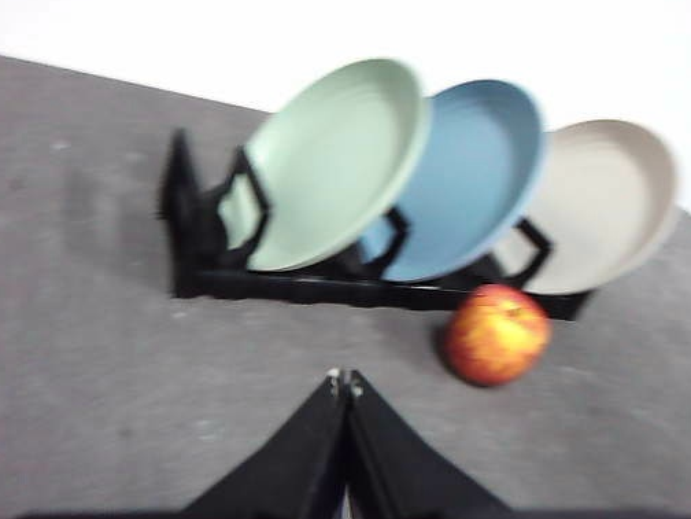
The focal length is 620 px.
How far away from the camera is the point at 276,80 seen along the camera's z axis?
828 mm

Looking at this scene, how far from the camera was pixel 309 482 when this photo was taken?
0.086 meters

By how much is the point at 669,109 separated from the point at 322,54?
57.2 centimetres

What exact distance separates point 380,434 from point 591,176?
0.581 meters

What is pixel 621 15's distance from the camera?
0.894 metres

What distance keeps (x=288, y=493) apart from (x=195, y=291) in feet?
1.256

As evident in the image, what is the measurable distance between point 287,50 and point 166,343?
0.521 meters

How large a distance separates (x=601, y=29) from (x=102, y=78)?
0.683 metres

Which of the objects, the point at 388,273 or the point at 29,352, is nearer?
the point at 29,352

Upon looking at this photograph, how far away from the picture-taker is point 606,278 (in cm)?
54.6

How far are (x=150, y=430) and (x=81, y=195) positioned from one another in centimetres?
25.5

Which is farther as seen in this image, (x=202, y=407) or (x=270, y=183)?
(x=270, y=183)

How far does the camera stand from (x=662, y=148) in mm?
571

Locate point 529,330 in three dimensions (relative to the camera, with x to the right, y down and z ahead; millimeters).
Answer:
(134, 51, 452)

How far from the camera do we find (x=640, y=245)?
54.7 cm

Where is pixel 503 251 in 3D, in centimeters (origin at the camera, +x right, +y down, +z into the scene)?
(15.4, -0.7, 60.6)

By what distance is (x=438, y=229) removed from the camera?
51.6 cm

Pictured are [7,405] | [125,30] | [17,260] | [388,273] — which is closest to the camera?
[7,405]

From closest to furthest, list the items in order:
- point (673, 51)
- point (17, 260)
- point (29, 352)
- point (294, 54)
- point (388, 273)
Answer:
point (29, 352) → point (17, 260) → point (388, 273) → point (294, 54) → point (673, 51)

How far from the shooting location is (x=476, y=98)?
55.2cm

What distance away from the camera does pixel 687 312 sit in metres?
0.722

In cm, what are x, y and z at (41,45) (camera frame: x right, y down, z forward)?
(-34.8, -24.5, 72.0)
